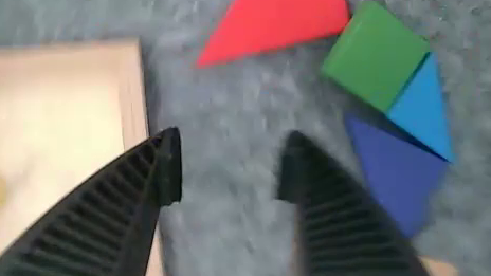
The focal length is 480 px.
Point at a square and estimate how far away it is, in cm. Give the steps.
Location: (377, 53)
Endpoints: (351, 92), (399, 20)
Size in pixels = √((399 − 351)² + (92 − 20)²) = 87 px
True size ≈ 3.7 cm
Depth = focal length × true size ÷ size in pixels = 480 × 3.7 ÷ 87 = 20.4 cm
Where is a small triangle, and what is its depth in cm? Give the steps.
Location: (417, 110)
Endpoints: (389, 117), (444, 107)
Size in pixels = √((444 − 389)² + (117 − 107)²) = 56 px
True size ≈ 2.4 cm
Depth = focal length × true size ÷ size in pixels = 480 × 2.4 ÷ 56 = 20.6 cm
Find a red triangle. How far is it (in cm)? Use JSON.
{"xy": [290, 2], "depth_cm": 20.5}
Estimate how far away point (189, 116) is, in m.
0.21
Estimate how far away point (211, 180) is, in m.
0.21
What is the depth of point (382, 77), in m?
0.20
